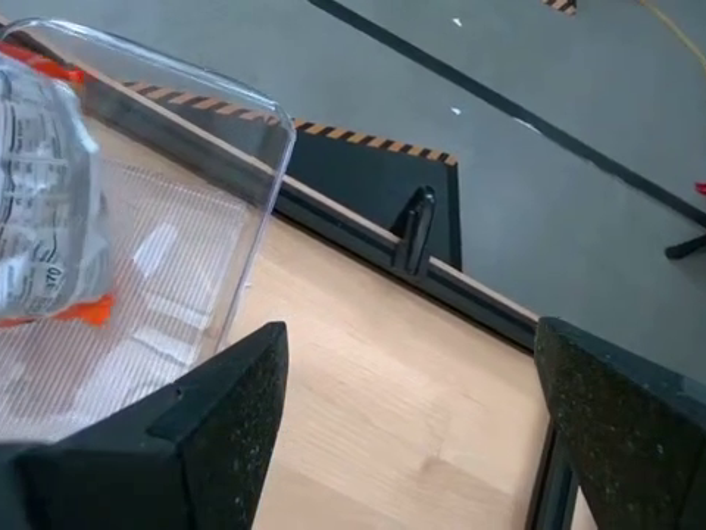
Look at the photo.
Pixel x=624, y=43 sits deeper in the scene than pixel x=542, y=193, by 0.48 m.
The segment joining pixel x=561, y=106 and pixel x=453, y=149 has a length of 0.57 m.
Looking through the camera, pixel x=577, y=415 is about 0.09 m away.
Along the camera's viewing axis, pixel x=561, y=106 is 1.79 m out.
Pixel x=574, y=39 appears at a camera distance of 1.98 m.
